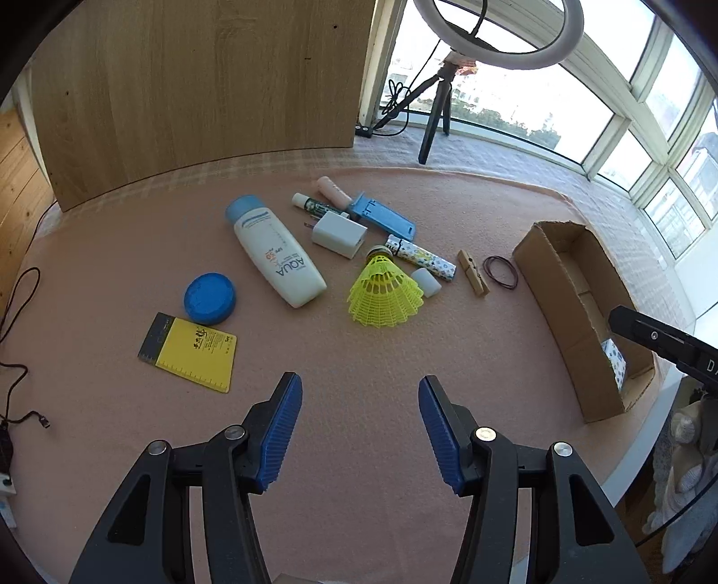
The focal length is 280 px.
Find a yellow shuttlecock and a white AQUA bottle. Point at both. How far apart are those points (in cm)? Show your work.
Yellow shuttlecock: at (386, 292), depth ≈ 22.9 cm
White AQUA bottle: at (278, 256), depth ≈ 23.7 cm
Difference in the image plane ≈ 10.0 cm
Depth difference = 23.7 - 22.9 = 0.8 cm
Straight-line distance = sqrt(difference in the image plane^2 + depth difference^2) = sqrt(10.0^2 + 0.8^2) = 10.0 cm
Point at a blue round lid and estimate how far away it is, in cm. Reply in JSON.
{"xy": [210, 299], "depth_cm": 21.7}
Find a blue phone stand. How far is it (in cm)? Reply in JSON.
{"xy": [382, 216], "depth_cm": 30.1}
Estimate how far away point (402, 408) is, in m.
0.215
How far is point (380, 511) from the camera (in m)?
0.170
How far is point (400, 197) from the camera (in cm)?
34.6
